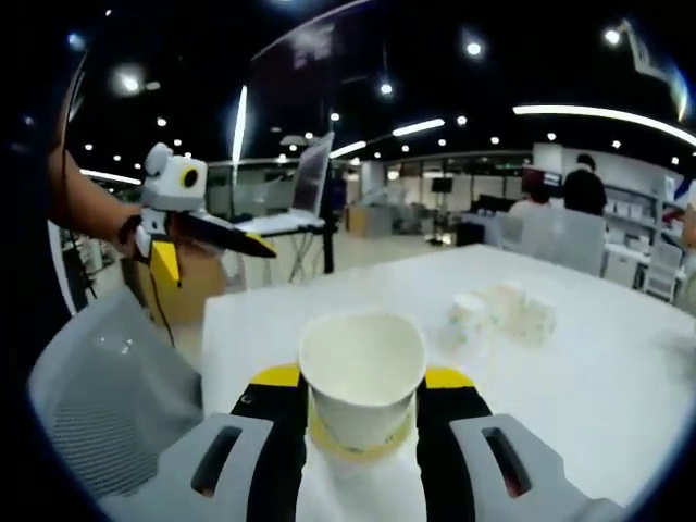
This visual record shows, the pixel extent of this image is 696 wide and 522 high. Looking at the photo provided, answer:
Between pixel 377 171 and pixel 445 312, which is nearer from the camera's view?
pixel 445 312

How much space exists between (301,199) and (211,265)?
130.8 centimetres

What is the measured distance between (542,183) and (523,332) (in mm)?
2847

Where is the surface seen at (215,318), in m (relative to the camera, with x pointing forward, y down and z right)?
(0.393, 0.109, -0.289)

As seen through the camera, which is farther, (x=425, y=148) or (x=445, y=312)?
(x=425, y=148)

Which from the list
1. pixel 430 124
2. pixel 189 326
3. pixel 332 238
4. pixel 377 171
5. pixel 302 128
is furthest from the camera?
pixel 377 171

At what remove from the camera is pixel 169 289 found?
142.3cm

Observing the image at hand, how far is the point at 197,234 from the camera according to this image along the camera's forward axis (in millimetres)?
238

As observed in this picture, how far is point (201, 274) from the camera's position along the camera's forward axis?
1.53 meters

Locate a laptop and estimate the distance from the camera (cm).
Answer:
(308,185), 66.8 cm

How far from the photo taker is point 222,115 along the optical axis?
3233 mm

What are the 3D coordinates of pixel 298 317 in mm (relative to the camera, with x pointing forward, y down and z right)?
(420, 100, -114)

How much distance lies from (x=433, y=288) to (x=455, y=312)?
0.27 m

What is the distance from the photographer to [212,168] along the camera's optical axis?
17.735ft

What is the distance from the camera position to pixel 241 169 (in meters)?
5.81

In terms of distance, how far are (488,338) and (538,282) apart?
1.408ft

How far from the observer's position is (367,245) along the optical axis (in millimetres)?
4918

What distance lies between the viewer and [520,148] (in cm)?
388.6

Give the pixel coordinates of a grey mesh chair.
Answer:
[109,392]
